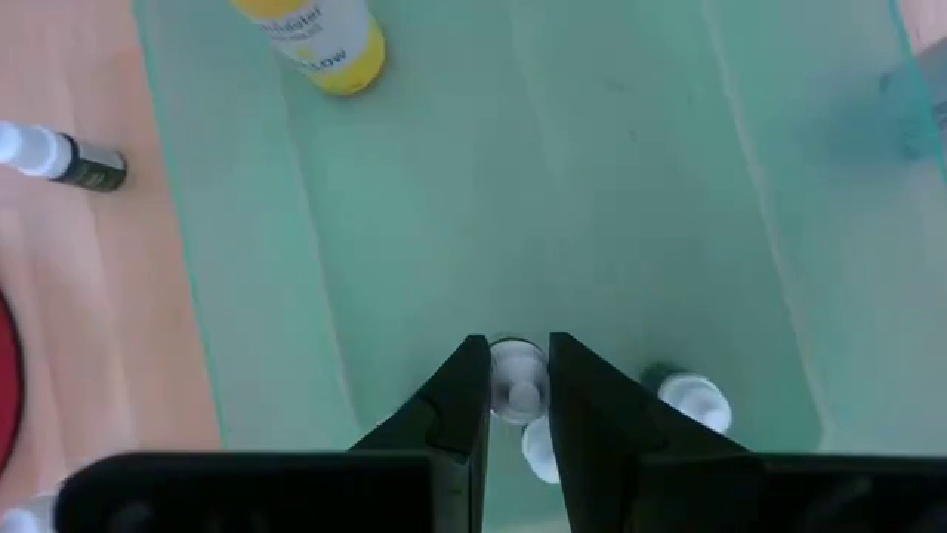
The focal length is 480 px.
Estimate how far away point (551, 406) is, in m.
0.09
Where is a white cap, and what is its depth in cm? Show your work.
Location: (34, 147)
Endpoints: (30, 175), (37, 125)
Size in the image = √((37 - 30)² + (175 - 125)²) = 50 px
Real size ≈ 1.8 cm
Distance from the camera = focal length × real size / size in the image = 480 × 1.8 / 50 = 17.3 cm
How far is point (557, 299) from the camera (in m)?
0.18
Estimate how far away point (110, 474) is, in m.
0.03
